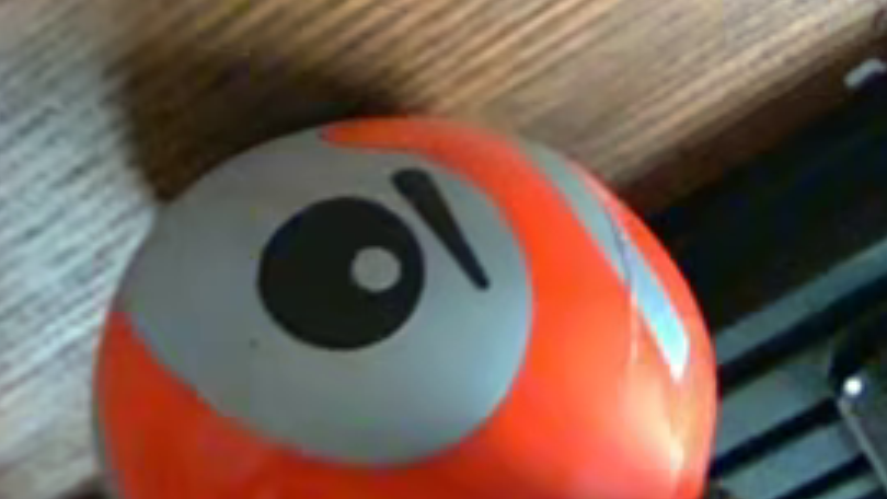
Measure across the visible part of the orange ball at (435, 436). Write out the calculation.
True size ≈ 5.0 cm
Edges: (100, 436), (707, 436)
Size in the image = 707 − 100 = 607 px
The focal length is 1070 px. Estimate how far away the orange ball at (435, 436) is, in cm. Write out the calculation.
Distance from the camera = focal length × true size ÷ size in the image = 1070 × 5.0 ÷ 607 = 8.8 cm
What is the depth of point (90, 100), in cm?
10.3
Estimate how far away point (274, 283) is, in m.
0.085
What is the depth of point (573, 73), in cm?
11.5
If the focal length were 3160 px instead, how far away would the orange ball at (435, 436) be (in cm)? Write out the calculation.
Distance from the camera = focal length × true size ÷ size in the image = 3160 × 5.0 ÷ 607 = 26.0 cm
